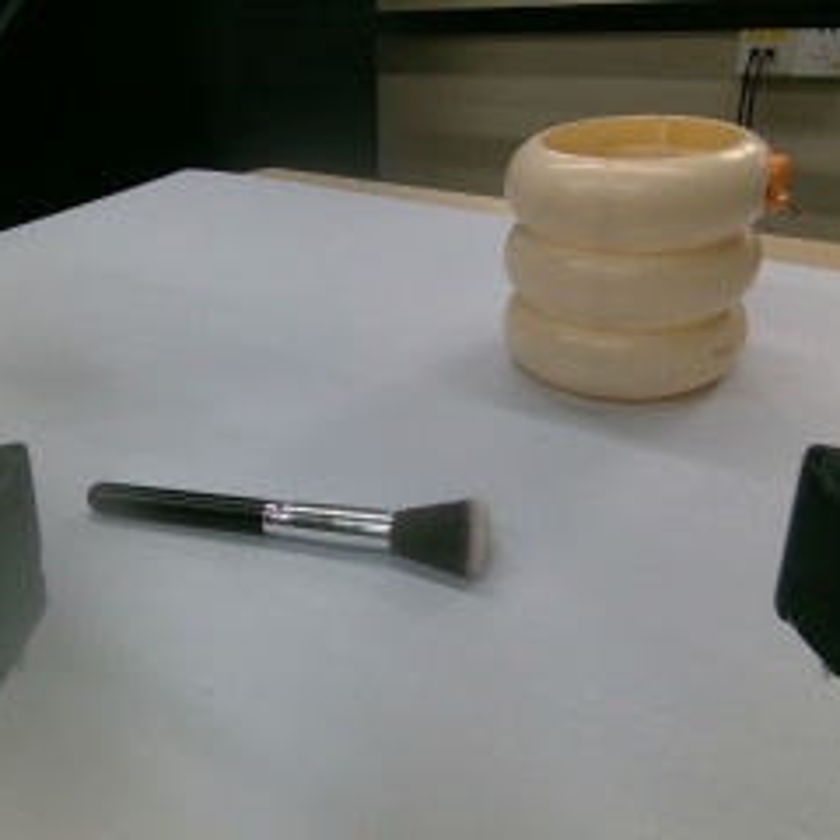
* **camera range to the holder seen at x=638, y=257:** 28 centimeters
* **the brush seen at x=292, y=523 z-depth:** 26 centimeters
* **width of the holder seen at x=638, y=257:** 10 centimeters
